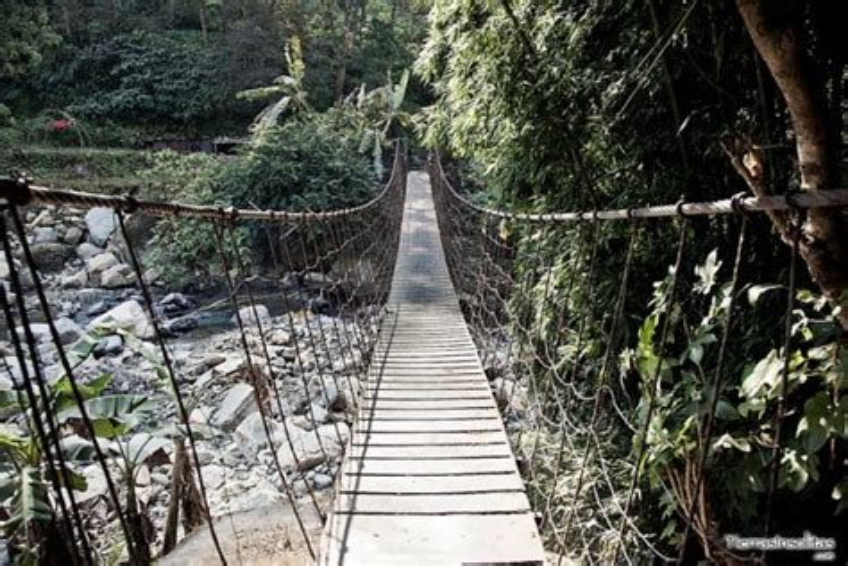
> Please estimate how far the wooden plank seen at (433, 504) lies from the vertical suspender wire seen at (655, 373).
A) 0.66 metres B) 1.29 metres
B
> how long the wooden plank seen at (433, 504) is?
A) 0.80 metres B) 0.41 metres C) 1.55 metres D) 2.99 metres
A
